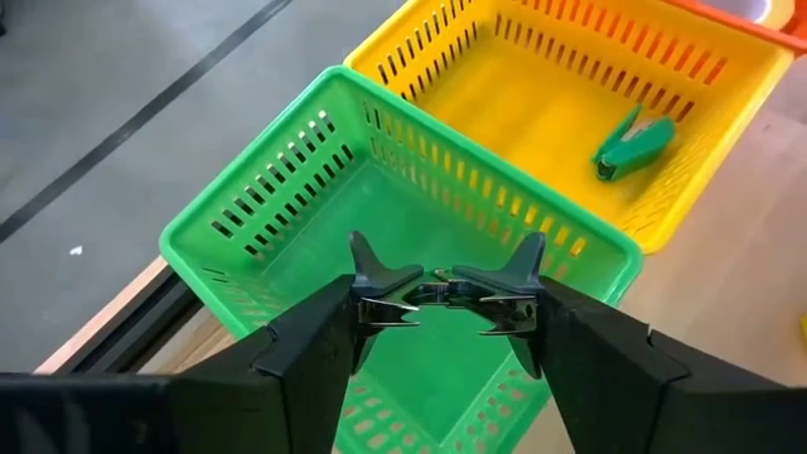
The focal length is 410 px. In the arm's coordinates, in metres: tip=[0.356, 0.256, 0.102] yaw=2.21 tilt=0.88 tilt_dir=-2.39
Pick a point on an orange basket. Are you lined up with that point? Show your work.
Orange basket: pixel (788, 37)
Going straight down, the gripper lands at: (444, 301)
Error right in the picture ≈ 0.140 m
Error up in the picture ≈ 0.108 m
Picture right, in the arm's axes = (cos(yaw), sin(yaw)) = (cos(2.21), sin(2.21)) = (-0.597, 0.803)
Picture up, in the arm's axes = (-sin(yaw), cos(yaw)) = (-0.803, -0.597)
Move = error right × picture right + error up × picture up = 0.140 × (-0.597, 0.803) + 0.108 × (-0.803, -0.597) = (-0.170, 0.048) m
Target = tip + move = (0.356, 0.256) + (-0.170, 0.048) = (0.186, 0.304) m
Distance to move = √((-0.170)² + 0.048²) = 0.177 m
Lined up (within 0.02 m)? 0.177 ≥ 0.02, so no
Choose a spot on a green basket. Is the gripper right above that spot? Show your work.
Green basket: pixel (357, 164)
Going straight down, the gripper lands at: (444, 301)
Error right in the picture ≈ -0.046 m
Error up in the picture ≈ 0.105 m
Picture right, in the arm's axes = (cos(yaw), sin(yaw)) = (cos(2.21), sin(2.21)) = (-0.597, 0.803)
Picture up, in the arm's axes = (-sin(yaw), cos(yaw)) = (-0.803, -0.597)
Move = error right × picture right + error up × picture up = -0.046 × (-0.597, 0.803) + 0.105 × (-0.803, -0.597) = (-0.057, -0.100) m
Target = tip + move = (0.356, 0.256) + (-0.057, -0.100) = (0.299, 0.156) m
Distance to move = √((-0.057)² + (-0.100)²) = 0.115 m
Lined up (within 0.02 m)? 0.115 ≥ 0.02, so no
